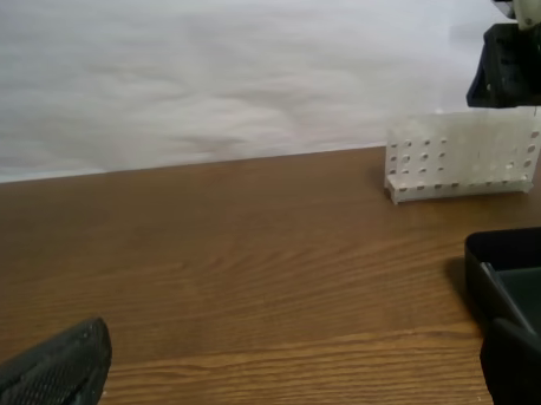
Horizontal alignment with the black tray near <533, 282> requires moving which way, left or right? right
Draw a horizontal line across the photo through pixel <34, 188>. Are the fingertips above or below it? below
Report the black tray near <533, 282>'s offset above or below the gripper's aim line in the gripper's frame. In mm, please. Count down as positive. 148
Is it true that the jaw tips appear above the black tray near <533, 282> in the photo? no
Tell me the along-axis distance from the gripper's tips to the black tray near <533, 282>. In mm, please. 222
